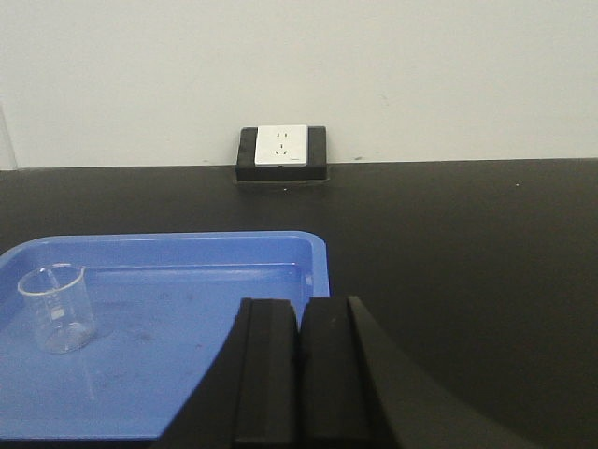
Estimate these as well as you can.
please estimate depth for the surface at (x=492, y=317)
41.8cm

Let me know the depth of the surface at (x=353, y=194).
69.2cm

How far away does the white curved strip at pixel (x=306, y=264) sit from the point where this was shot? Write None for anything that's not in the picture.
None

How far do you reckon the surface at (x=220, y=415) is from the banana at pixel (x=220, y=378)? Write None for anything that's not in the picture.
None

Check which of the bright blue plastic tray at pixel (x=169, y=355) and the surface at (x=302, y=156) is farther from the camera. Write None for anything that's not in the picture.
the surface at (x=302, y=156)

